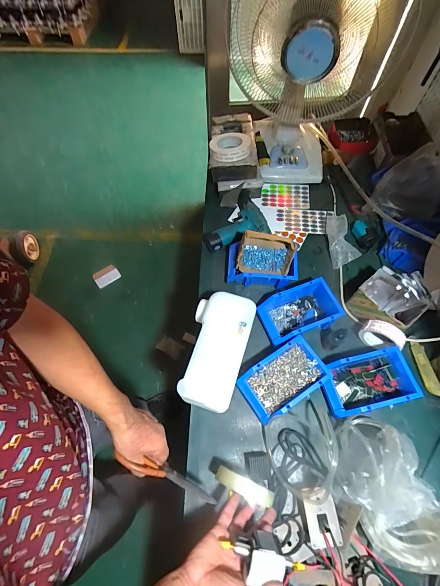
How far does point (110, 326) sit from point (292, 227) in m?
1.091

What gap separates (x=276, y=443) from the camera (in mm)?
637

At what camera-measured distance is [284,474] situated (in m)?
0.608

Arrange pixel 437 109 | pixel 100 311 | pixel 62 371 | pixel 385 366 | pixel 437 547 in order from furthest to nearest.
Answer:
pixel 100 311, pixel 437 109, pixel 385 366, pixel 437 547, pixel 62 371

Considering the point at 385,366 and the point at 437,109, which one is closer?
the point at 385,366

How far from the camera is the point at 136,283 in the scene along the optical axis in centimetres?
159.9

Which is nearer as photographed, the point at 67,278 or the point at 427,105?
the point at 427,105

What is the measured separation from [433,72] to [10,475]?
1.443m

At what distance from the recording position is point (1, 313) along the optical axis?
1.052 feet

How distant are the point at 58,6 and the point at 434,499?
2.566 m

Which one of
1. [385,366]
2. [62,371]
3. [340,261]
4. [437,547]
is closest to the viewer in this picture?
[62,371]

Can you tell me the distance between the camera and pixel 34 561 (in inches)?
11.55

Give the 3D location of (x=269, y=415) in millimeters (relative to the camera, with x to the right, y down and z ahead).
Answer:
(106, 262, 616)

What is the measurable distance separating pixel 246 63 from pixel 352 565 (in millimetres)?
2101

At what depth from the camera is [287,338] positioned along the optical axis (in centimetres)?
68.3

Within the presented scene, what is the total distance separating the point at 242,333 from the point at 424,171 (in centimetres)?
75.0

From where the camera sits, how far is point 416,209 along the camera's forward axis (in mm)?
850

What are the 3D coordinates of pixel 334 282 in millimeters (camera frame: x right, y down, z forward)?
(323, -30, 818)

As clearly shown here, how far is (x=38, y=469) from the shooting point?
0.283 m

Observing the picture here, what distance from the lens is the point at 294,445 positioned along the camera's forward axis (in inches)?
24.81

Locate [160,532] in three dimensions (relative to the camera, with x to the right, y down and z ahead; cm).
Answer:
(-19.3, 77.2, 93.0)

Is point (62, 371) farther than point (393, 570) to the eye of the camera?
No

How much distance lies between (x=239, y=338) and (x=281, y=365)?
125mm
